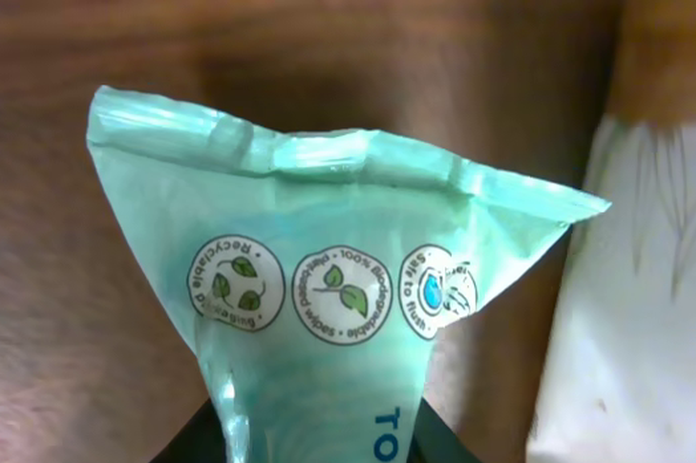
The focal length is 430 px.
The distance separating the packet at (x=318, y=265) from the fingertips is 0.039 metres.
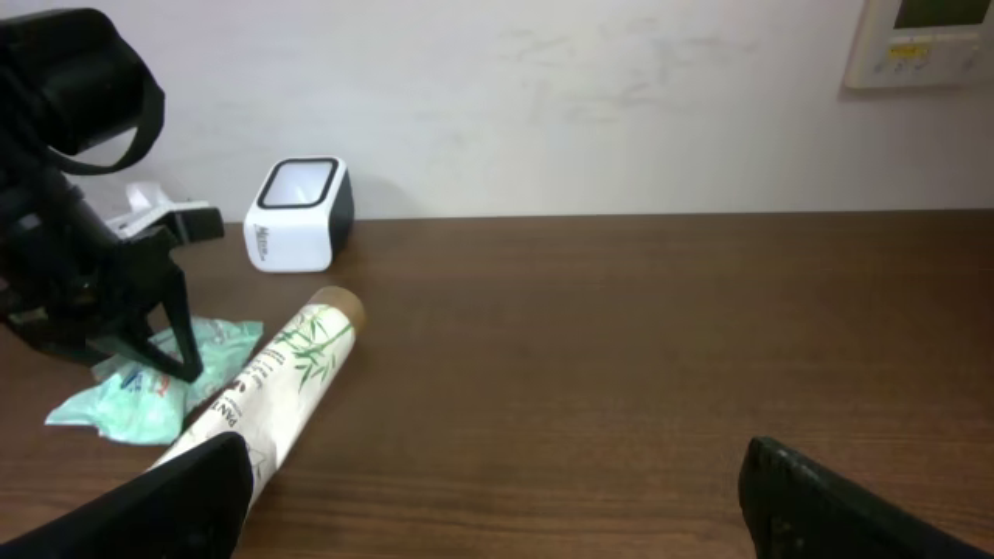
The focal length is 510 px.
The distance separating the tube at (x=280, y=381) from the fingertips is 0.231 metres.
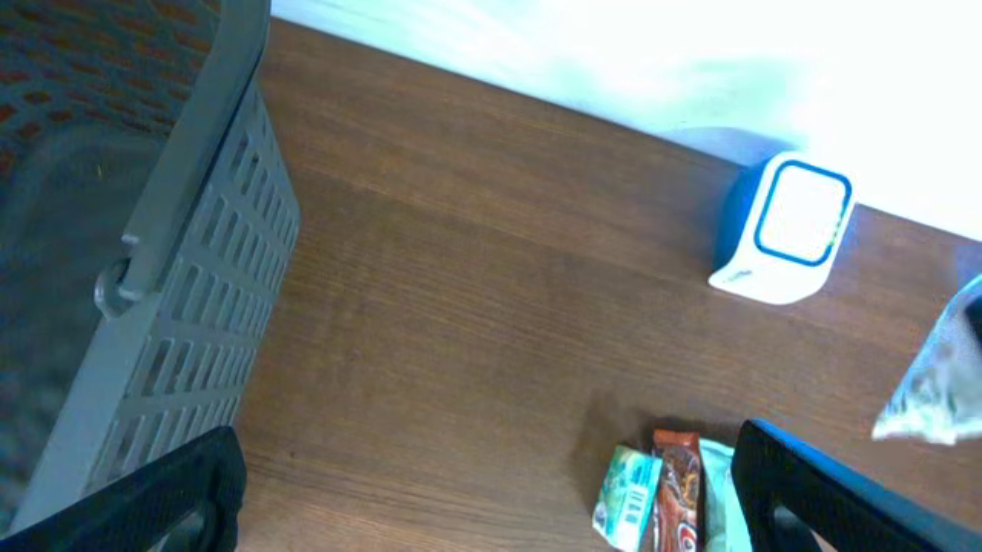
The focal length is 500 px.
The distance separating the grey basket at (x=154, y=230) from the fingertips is 0.149 metres.
